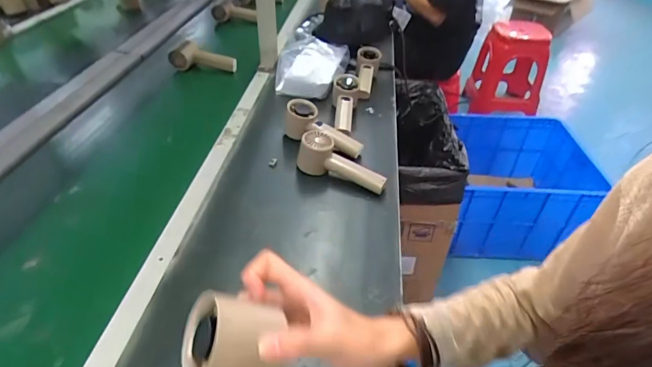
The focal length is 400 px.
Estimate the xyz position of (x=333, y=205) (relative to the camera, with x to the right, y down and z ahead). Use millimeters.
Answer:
(11, 35, 639)

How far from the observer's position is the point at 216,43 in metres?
1.235

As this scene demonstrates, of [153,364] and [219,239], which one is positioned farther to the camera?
[219,239]

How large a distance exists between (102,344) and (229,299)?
254 millimetres

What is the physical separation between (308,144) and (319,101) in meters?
0.264

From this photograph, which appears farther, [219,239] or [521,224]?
[521,224]

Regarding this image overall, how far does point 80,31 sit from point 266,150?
1.142m

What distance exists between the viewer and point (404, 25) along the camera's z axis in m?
1.283

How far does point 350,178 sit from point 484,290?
0.313 metres

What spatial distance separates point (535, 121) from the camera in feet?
5.364

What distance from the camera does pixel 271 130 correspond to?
764mm

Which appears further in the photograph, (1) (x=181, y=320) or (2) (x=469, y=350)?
(1) (x=181, y=320)

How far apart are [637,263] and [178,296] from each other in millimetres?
459

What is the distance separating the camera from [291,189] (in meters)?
0.663

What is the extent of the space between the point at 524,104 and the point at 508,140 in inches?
25.01

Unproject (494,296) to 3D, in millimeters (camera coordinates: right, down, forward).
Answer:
(170, 114, 405)

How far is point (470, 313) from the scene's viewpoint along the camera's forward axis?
37.2 centimetres

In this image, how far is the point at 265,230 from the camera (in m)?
0.580

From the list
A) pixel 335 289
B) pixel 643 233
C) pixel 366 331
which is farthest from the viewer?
pixel 335 289

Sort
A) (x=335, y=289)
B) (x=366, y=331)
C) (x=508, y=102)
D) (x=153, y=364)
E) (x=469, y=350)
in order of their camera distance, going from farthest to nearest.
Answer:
(x=508, y=102), (x=335, y=289), (x=153, y=364), (x=469, y=350), (x=366, y=331)

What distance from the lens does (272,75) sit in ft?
3.010

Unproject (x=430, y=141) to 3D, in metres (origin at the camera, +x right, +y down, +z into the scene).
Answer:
(0.294, -0.118, 1.129)

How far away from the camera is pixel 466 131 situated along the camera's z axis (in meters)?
1.653
